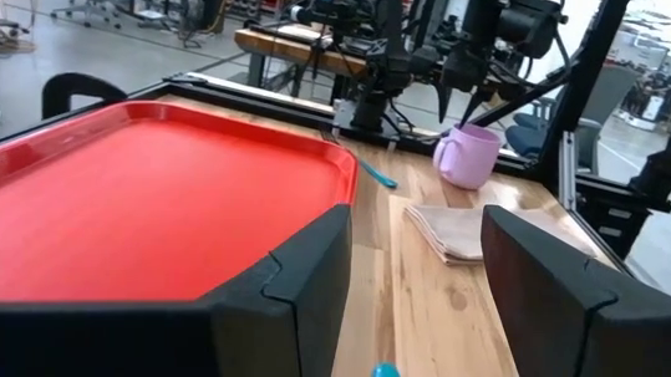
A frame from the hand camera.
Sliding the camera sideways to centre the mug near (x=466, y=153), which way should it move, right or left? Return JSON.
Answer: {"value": "right"}
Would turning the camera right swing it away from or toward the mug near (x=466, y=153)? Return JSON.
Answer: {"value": "toward"}
